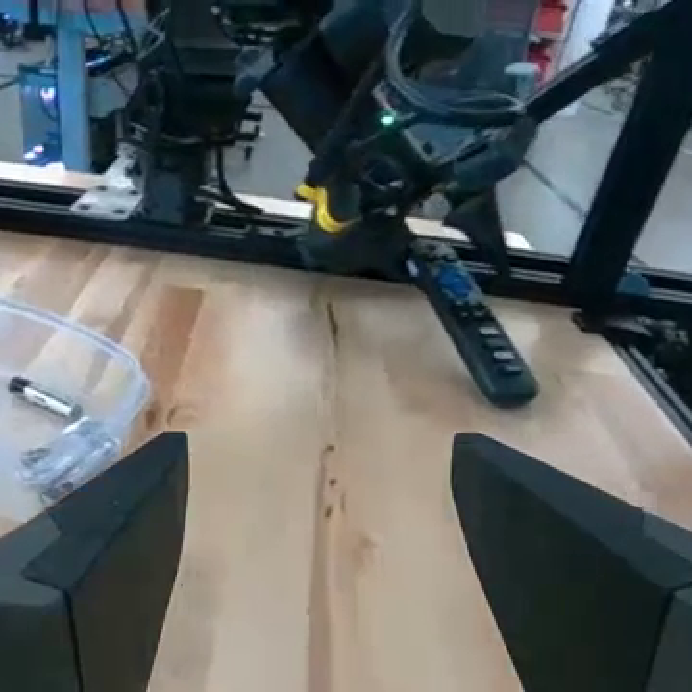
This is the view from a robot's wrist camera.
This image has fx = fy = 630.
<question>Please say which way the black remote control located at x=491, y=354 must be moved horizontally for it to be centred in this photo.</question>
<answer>Left</answer>
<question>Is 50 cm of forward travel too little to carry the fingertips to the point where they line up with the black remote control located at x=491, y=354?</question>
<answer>No</answer>
